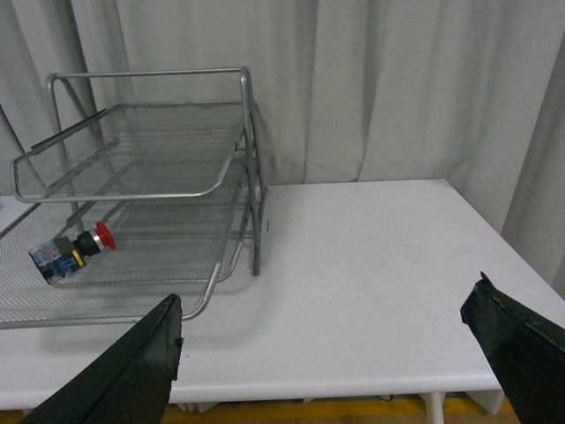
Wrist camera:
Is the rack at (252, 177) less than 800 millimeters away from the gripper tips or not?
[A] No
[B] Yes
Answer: [B]
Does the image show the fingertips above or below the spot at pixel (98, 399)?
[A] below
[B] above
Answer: [B]
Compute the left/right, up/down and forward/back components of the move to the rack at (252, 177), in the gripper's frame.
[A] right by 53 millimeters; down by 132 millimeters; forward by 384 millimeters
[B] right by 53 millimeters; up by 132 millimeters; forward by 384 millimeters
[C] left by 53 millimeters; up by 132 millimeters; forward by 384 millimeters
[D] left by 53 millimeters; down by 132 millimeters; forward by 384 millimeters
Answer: [D]
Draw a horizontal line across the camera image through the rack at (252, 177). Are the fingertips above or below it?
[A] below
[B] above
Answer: [A]
